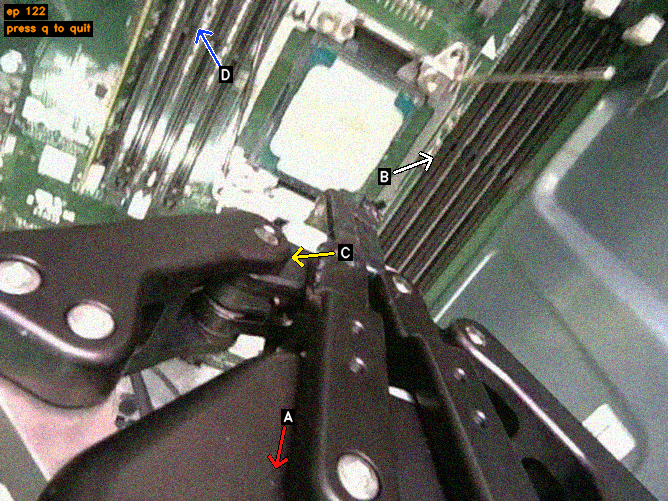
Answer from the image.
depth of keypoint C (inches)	4.8
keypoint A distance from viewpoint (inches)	2.6
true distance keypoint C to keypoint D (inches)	4.5
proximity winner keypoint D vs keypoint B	keypoint D
